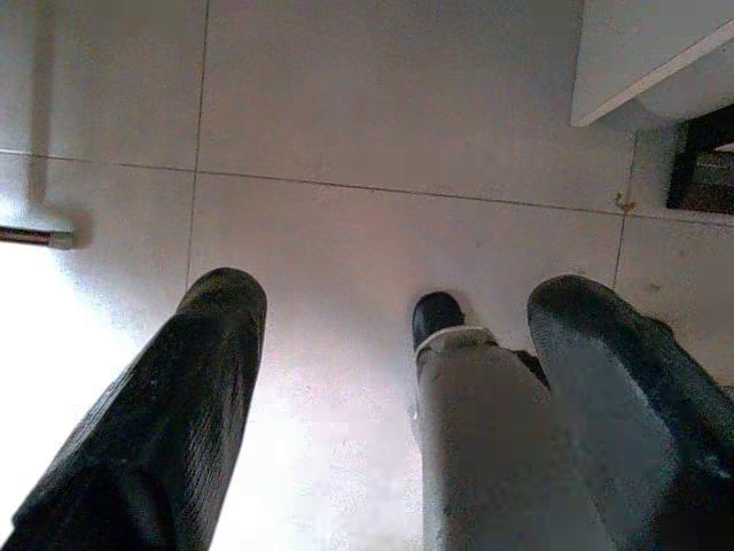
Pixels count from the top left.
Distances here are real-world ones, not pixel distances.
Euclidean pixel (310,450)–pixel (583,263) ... 45 centimetres.
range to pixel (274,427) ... 66 centimetres.
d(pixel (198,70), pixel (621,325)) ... 67 centimetres.
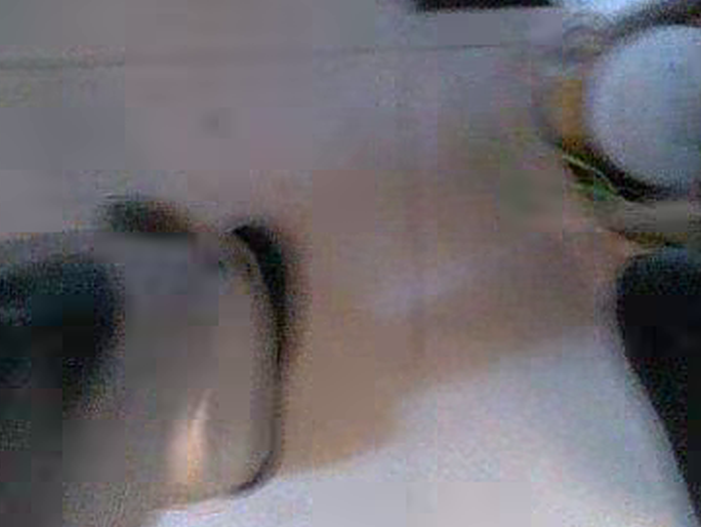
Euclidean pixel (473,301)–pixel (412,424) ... 11 centimetres.
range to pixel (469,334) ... 61 centimetres.
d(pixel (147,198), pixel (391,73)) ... 21 centimetres.
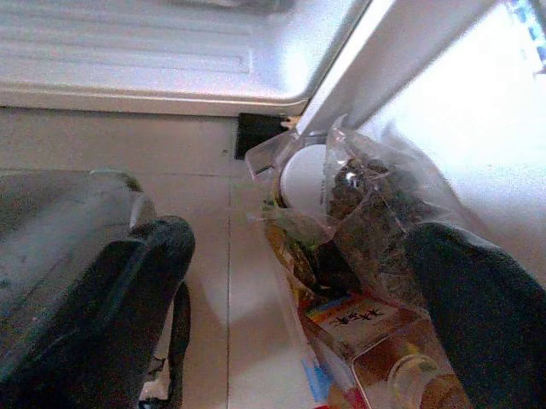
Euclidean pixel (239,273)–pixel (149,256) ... 43 centimetres.
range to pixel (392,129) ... 29 centimetres.
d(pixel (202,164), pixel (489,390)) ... 45 centimetres.
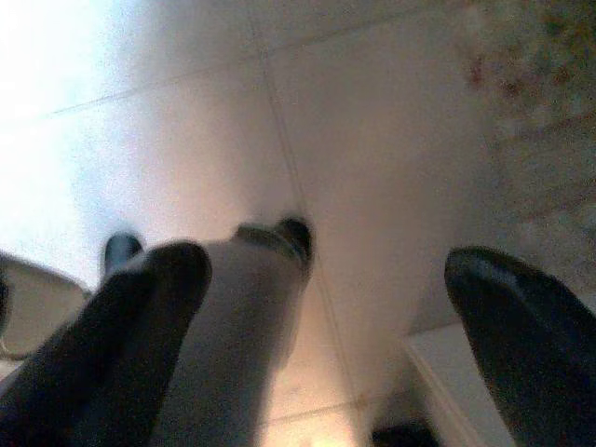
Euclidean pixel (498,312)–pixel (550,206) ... 54 centimetres.
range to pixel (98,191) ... 53 centimetres.
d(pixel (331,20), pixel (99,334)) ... 53 centimetres.
